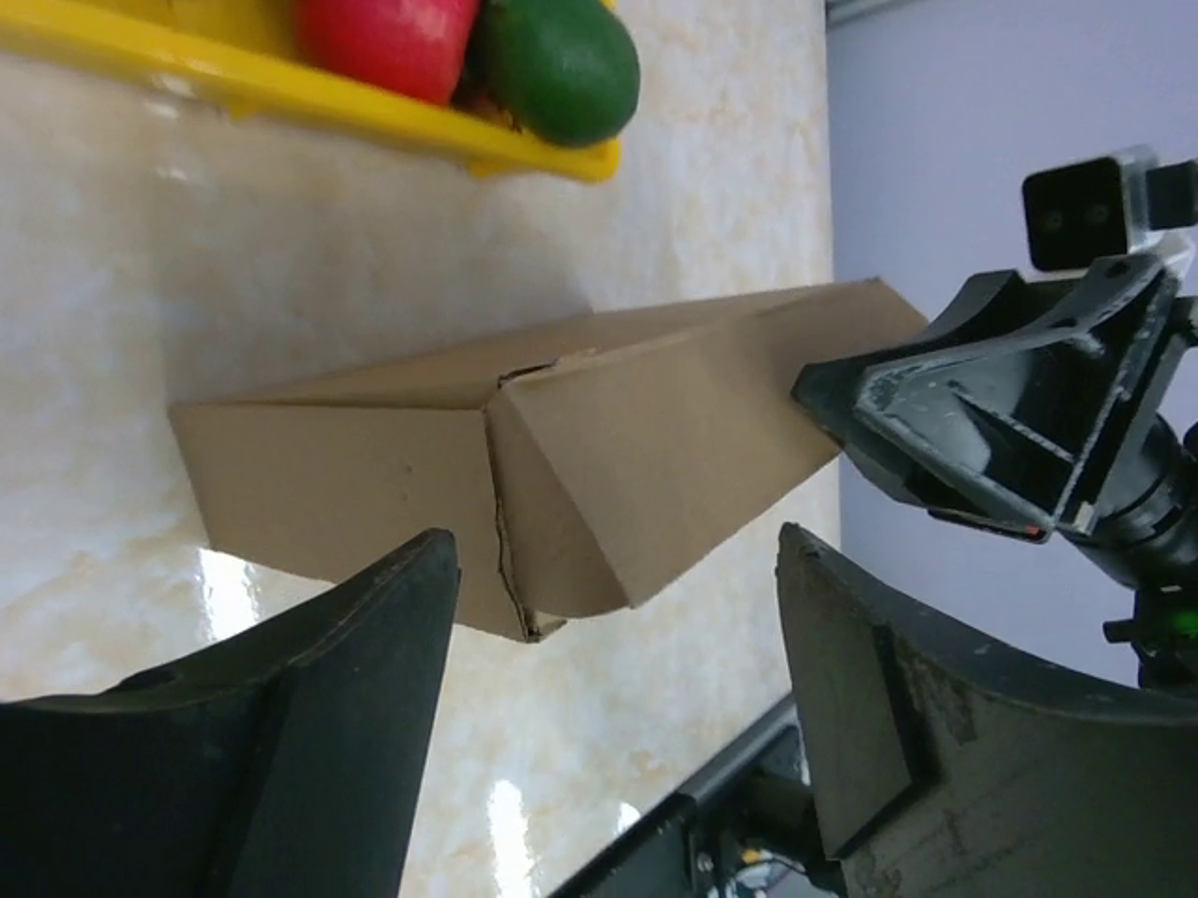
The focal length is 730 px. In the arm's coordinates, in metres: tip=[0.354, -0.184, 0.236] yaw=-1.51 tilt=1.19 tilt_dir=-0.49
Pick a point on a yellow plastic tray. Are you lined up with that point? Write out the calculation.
Yellow plastic tray: pixel (221, 51)
Where the gripper would land if it went straight down: (181, 516)
Error right in the image ≈ -0.019 m, after correcting for the viewing angle (in raw pixels, the point is right of the landing spot)
Error up in the image ≈ 0.151 m
Image right, in the arm's axes = (cos(yaw), sin(yaw)) = (cos(-1.51), sin(-1.51)) = (0.061, -0.998)
Image up, in the arm's axes = (-sin(yaw), cos(yaw)) = (0.998, 0.061)
Move = error right × image right + error up × image up = -0.019 × (0.061, -0.998) + 0.151 × (0.998, 0.061) = (0.150, 0.028) m
Goal = tip + move = (0.354, -0.184) + (0.150, 0.028) = (0.504, -0.156) m
Length of the move = √(0.150² + 0.028²) = 0.153 m
Lined up (within 0.02 m)? 0.153 ≥ 0.02, so no
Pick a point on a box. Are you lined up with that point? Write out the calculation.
Box: pixel (592, 449)
Where the gripper would land if it went straight down: (181, 516)
Error right in the image ≈ 0.018 m
Error up in the image ≈ 0.020 m
Image right, in the arm's axes = (cos(yaw), sin(yaw)) = (cos(-1.51), sin(-1.51)) = (0.061, -0.998)
Image up, in the arm's axes = (-sin(yaw), cos(yaw)) = (0.998, 0.061)
Move = error right × image right + error up × image up = 0.018 × (0.061, -0.998) + 0.020 × (0.998, 0.061) = (0.021, -0.017) m
Goal = tip + move = (0.354, -0.184) + (0.021, -0.017) = (0.375, -0.201) m
Length of the move = √(0.021² + (-0.017)²) = 0.027 m
Lined up (within 0.02 m)? 0.027 ≥ 0.02, so no
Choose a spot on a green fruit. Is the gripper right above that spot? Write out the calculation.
Green fruit: pixel (558, 60)
Where the gripper would land if it went straight down: (181, 516)
Error right in the image ≈ 0.097 m
Error up in the image ≈ 0.185 m
Image right, in the arm's axes = (cos(yaw), sin(yaw)) = (cos(-1.51), sin(-1.51)) = (0.061, -0.998)
Image up, in the arm's axes = (-sin(yaw), cos(yaw)) = (0.998, 0.061)
Move = error right × image right + error up × image up = 0.097 × (0.061, -0.998) + 0.185 × (0.998, 0.061) = (0.191, -0.086) m
Goal = tip + move = (0.354, -0.184) + (0.191, -0.086) = (0.545, -0.270) m
Length of the move = √(0.191² + (-0.086)²) = 0.209 m
Lined up (within 0.02 m)? 0.209 ≥ 0.02, so no
